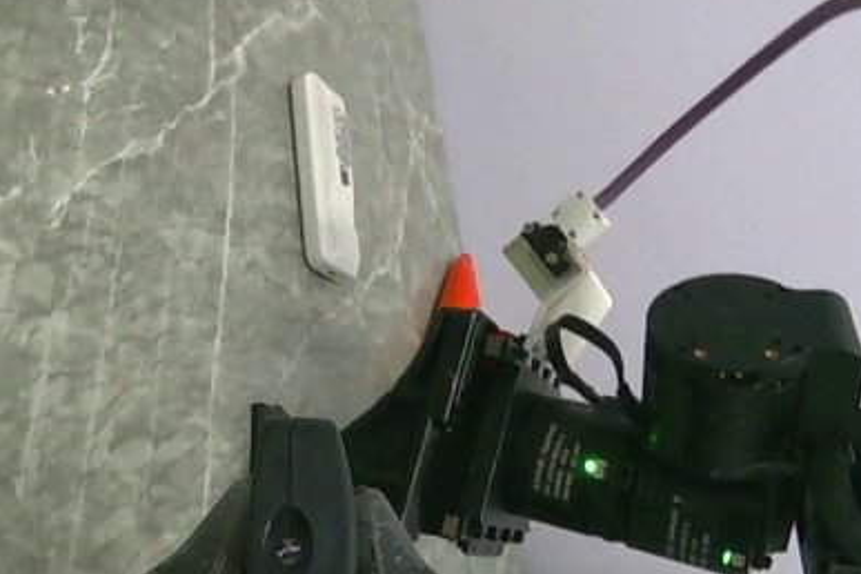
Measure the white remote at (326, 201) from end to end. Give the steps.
Physical size ≈ 13.6 cm
Opposite edges: (315, 73), (334, 279)
Apparent size = √((334 − 315)² + (279 − 73)²) = 207 px
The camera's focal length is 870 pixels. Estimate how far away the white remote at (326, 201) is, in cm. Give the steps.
Distance from the camera = focal length × physical size ÷ apparent size = 870 × 13.6 ÷ 207 = 57.2 cm
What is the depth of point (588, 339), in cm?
39.7
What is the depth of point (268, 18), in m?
0.549
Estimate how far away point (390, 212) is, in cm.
68.1
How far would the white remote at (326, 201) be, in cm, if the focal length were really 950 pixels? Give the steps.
Distance from the camera = focal length × physical size ÷ apparent size = 950 × 13.6 ÷ 207 = 62.4 cm
